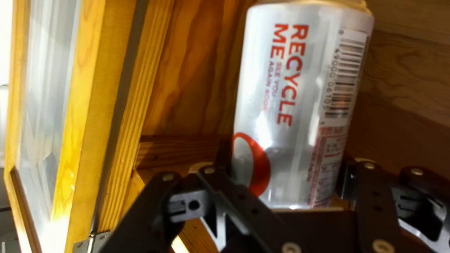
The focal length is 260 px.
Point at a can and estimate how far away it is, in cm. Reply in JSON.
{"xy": [307, 36], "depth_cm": 10.6}
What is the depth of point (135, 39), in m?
0.259
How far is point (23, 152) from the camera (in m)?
0.571
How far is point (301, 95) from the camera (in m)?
0.114
